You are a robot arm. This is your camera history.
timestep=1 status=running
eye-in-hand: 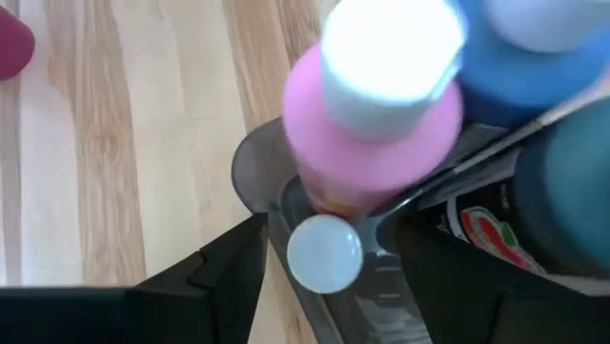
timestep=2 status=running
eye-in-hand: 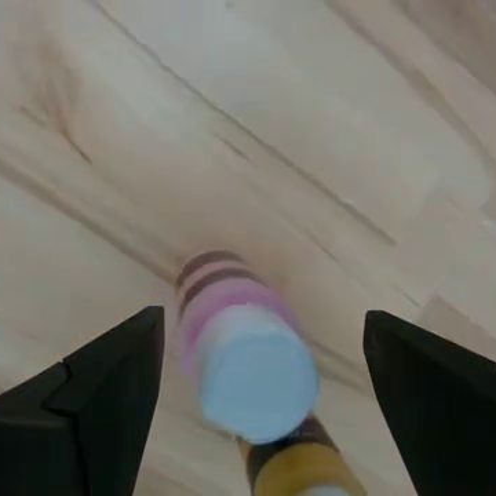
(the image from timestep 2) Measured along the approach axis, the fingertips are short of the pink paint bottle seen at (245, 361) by 0.3 inches.
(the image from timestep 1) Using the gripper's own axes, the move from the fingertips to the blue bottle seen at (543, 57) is 1.8 inches right, 2.2 inches up and 0.8 inches back.
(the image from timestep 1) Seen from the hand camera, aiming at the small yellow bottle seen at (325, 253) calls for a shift down.
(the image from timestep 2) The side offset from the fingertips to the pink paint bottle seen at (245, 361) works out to 0.2 inches left.
